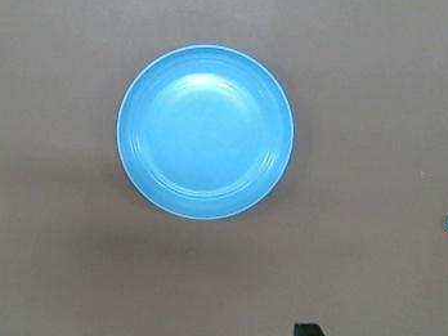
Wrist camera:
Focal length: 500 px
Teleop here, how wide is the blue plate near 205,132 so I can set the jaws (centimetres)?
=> 19.9 cm.
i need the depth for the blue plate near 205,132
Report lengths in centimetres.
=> 57.7 cm.
